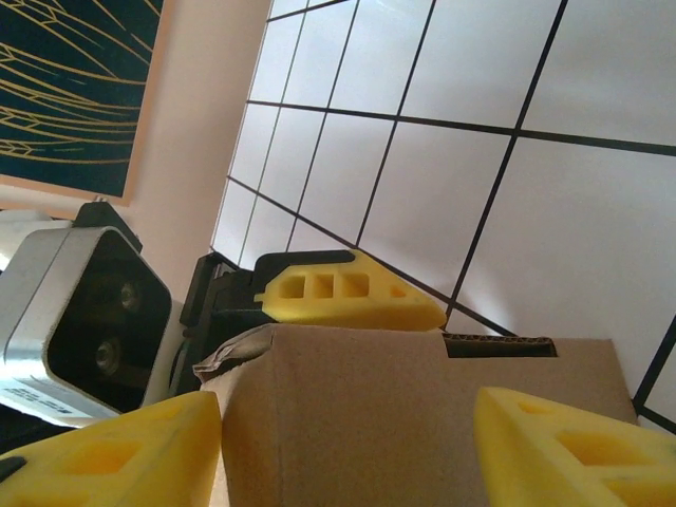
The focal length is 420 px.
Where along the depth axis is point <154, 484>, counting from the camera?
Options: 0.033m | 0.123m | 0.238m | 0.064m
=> 0.064m
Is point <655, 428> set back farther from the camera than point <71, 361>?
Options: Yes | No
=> Yes
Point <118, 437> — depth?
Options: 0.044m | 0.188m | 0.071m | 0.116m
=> 0.071m
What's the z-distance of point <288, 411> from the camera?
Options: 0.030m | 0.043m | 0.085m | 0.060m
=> 0.085m
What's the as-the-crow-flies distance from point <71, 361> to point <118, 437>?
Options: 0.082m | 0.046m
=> 0.046m
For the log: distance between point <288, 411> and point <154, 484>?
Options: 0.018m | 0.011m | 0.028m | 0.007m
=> 0.028m
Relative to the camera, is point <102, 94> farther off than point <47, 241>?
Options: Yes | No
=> Yes
